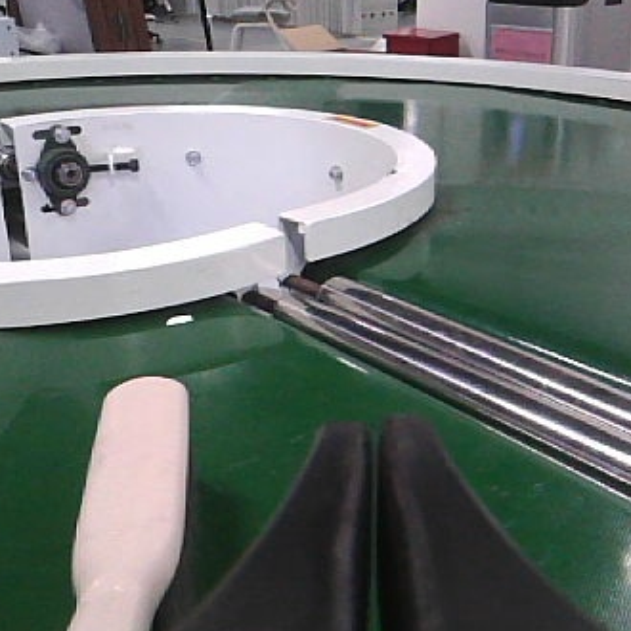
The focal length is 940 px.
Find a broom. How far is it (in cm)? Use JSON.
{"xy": [132, 511], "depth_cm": 33.0}
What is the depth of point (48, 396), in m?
0.530
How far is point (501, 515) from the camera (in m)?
0.420
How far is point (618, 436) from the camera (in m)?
0.484
